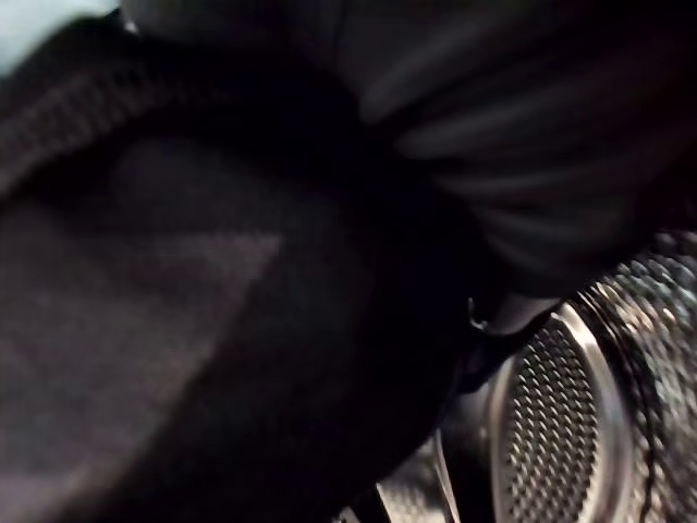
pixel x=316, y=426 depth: 0.08 m
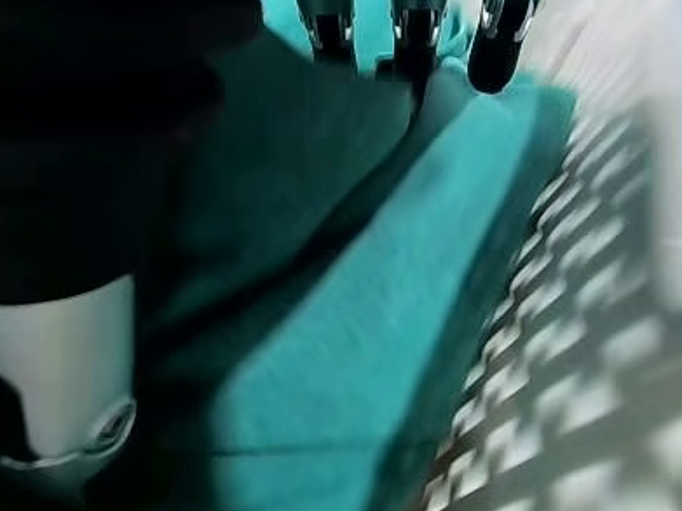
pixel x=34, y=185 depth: 0.06 m
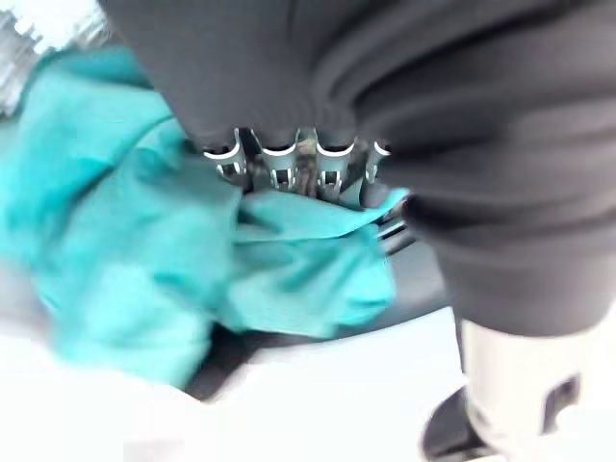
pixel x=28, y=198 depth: 0.12 m
